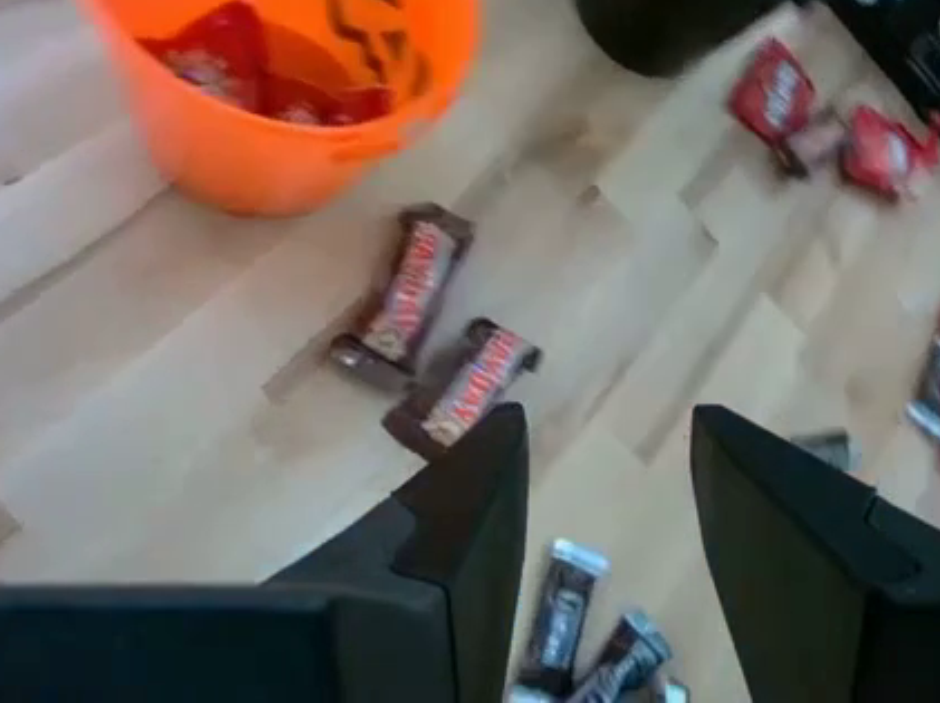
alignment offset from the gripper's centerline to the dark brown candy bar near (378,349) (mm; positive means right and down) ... [-88, 76]
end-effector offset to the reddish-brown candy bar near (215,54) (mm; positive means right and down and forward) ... [-168, -52, 265]
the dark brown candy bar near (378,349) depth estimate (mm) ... 333
